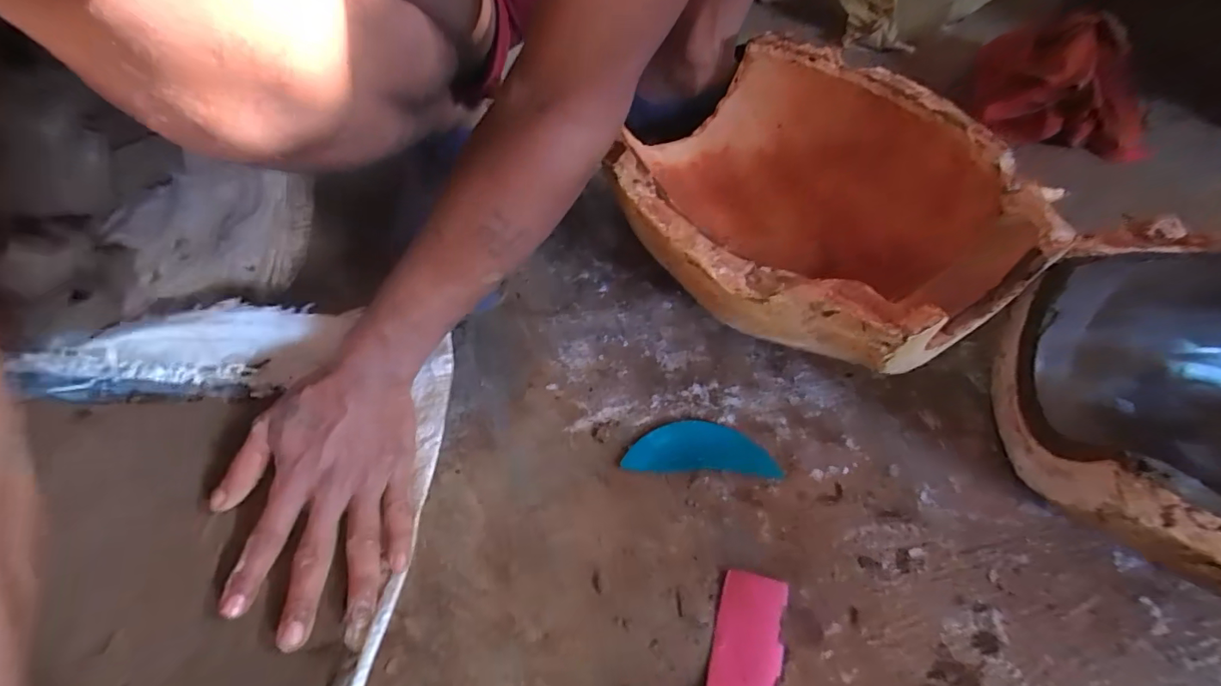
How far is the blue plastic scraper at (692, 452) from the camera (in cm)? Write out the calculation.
Edge pixels: (619, 461), (782, 470)
Actual size ≈ 13.0 cm
Size in the image = √((782 − 619)² + (470 − 461)²) = 163 px
Focal length ≈ 520 px
Distance = focal length × actual size ÷ size in the image = 520 × 13.0 ÷ 163 = 41.5 cm
